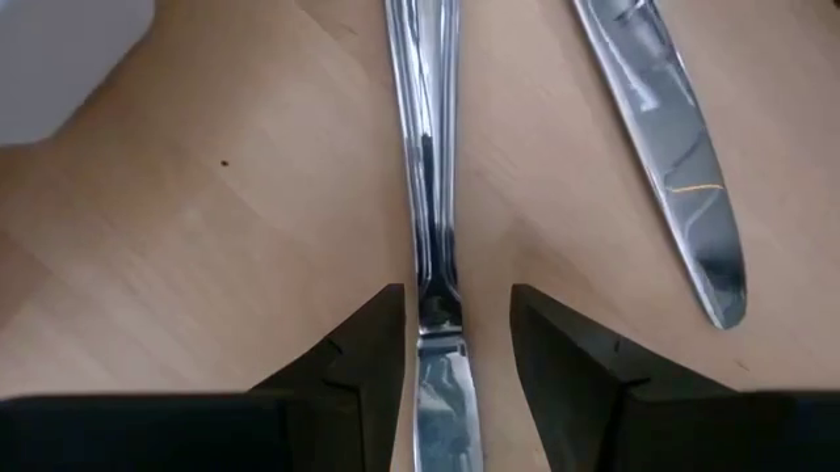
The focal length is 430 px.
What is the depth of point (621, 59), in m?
0.112
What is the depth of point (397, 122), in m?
0.112
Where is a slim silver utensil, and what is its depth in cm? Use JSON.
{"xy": [631, 43], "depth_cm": 11.2}
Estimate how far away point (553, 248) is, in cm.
11.9
